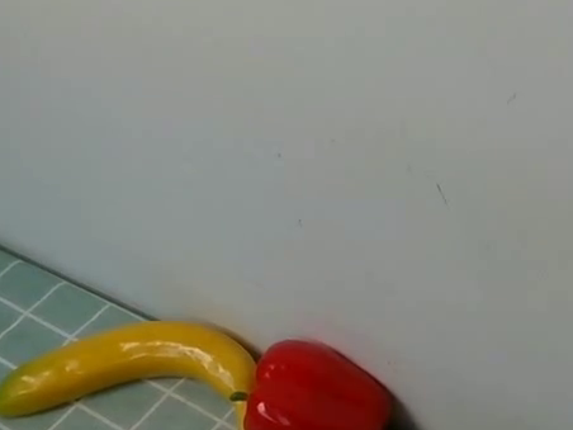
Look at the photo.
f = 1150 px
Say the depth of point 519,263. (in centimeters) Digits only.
55.6
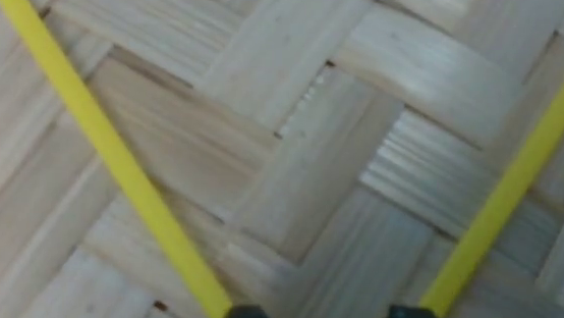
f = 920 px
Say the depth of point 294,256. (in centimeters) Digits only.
12.6
